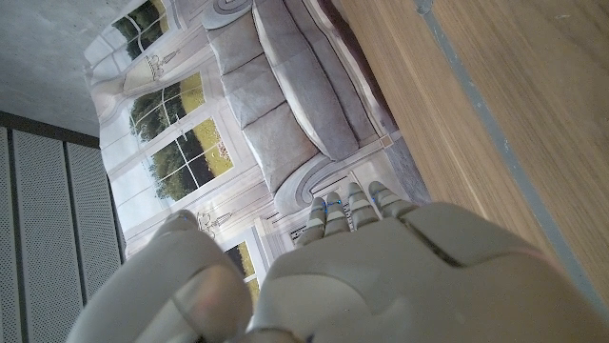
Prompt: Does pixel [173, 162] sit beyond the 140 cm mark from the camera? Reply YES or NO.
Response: NO

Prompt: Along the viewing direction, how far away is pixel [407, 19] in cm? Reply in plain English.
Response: Roughly 31.8 cm from the viewpoint.

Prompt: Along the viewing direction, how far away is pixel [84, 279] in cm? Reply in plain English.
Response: Around 106.0 cm.

